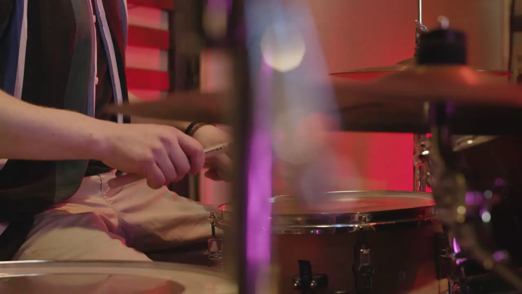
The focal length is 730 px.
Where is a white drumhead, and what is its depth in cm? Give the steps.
Location: (348, 202)
Edge pixels: (220, 208), (431, 199)
Apparent size = √((431 - 220)² + (208 - 199)²) = 211 px
Physical size ≈ 39.2 cm
Distance = focal length × physical size / apparent size = 730 × 39.2 / 211 = 135.6 cm
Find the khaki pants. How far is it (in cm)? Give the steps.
Location: (116, 223)
Edge pixels: (29, 233), (213, 208)
Apparent size = √((213 - 29)² + (233 - 208)²) = 186 px
Physical size ≈ 33.4 cm
Distance = focal length × physical size / apparent size = 730 × 33.4 / 186 = 131.1 cm
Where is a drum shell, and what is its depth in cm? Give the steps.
Location: (350, 228)
Edge pixels: (212, 222), (440, 249)
Apparent size = √((440 - 212)² + (249 - 222)²) = 230 px
Physical size ≈ 36.6 cm
Distance = focal length × physical size / apparent size = 730 × 36.6 / 230 = 116.2 cm
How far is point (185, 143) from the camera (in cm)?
103.4
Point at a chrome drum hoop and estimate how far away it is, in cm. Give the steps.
Location: (342, 217)
Edge pixels: (215, 225), (434, 211)
Apparent size = √((434 - 215)² + (225 - 211)²) = 219 px
Physical size ≈ 34.8 cm
Distance = focal length × physical size / apparent size = 730 × 34.8 / 219 = 116.0 cm
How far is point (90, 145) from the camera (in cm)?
109.8
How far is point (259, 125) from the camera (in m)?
0.69
